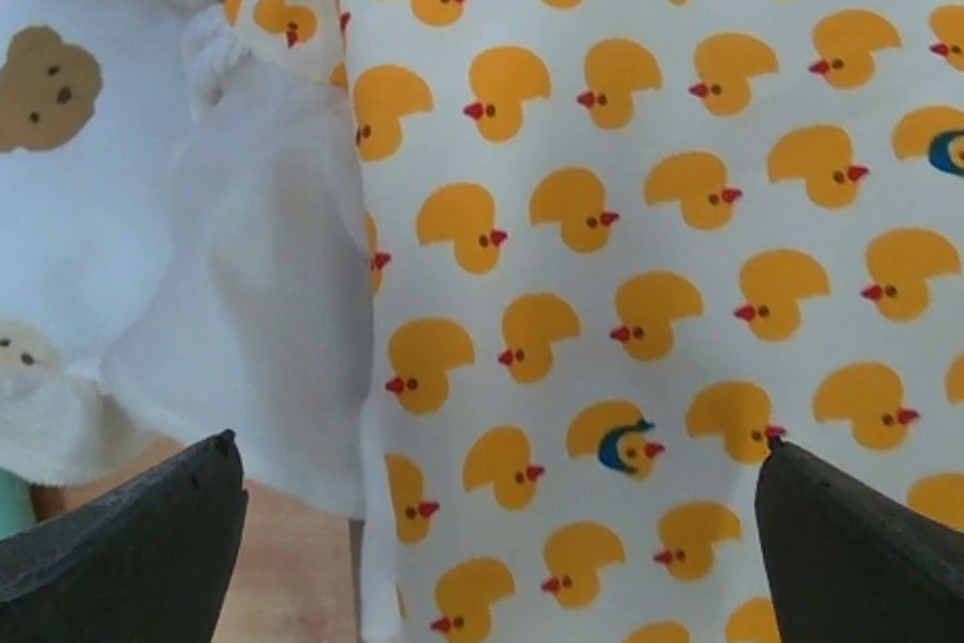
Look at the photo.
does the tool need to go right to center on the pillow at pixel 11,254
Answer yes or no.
No

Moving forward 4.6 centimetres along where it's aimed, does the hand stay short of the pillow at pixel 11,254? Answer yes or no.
Yes

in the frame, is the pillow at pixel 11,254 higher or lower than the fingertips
Higher

